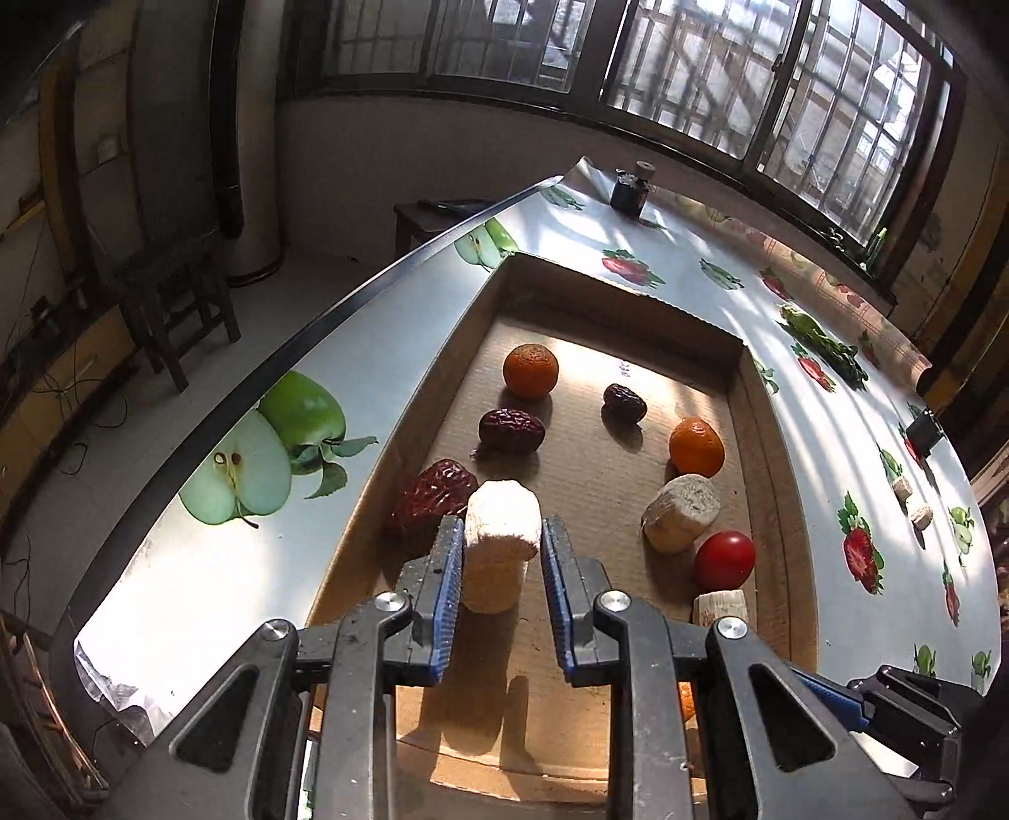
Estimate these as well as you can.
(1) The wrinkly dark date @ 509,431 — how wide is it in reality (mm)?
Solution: Maybe 21 mm.
